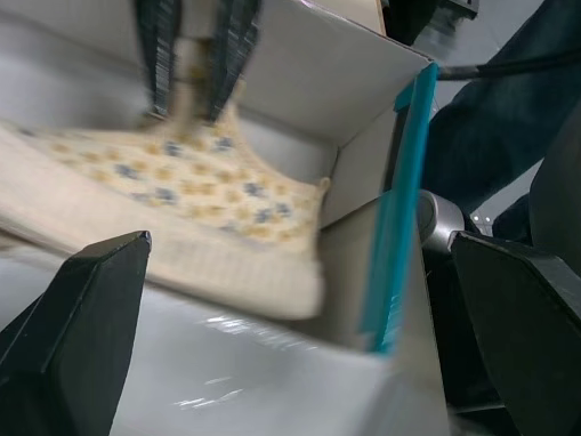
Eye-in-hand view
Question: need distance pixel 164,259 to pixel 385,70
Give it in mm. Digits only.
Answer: 134

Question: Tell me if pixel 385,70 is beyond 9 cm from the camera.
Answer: yes

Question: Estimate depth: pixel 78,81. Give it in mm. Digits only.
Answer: 235

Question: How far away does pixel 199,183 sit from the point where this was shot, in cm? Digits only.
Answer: 18.2

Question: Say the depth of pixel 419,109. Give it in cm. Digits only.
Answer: 19.3

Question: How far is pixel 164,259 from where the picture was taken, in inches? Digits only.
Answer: 6.3

